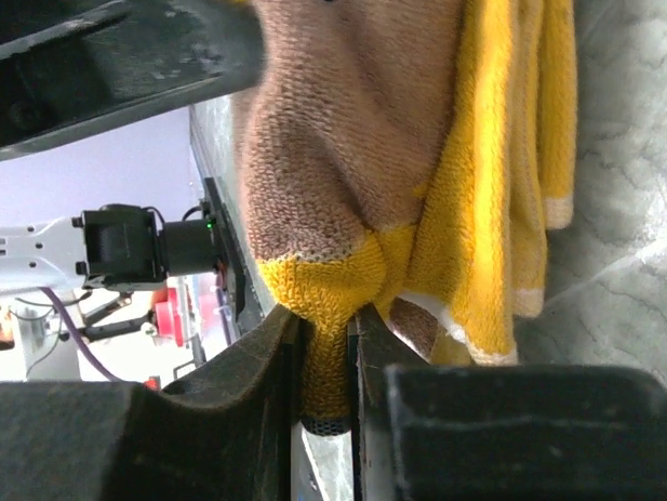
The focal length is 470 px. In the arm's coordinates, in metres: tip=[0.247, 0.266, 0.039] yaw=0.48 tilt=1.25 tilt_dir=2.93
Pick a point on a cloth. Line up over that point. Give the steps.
Cloth: pixel (407, 117)
Going straight down, the gripper lands at: (420, 286)
Error right in the image ≈ 0.031 m, after correcting for the viewing angle (in raw pixels, the point is left of the landing spot)
Error up in the image ≈ 0.055 m
Image right, in the arm's axes = (cos(yaw), sin(yaw)) = (cos(0.48), sin(0.48)) = (0.887, 0.462)
Image up, in the arm's axes = (-sin(yaw), cos(yaw)) = (-0.462, 0.887)
Move = error right · image right + error up · image up = 0.031 · (0.887, 0.462) + 0.055 · (-0.462, 0.887) = (0.002, 0.063) m
New position = tip + move = (0.247, 0.266) + (0.002, 0.063) = (0.249, 0.329) m
Length of the move = √(0.002² + 0.063²) = 0.063 m
Already lined up (within 0.02 m)? 0.063 ≥ 0.02, so no
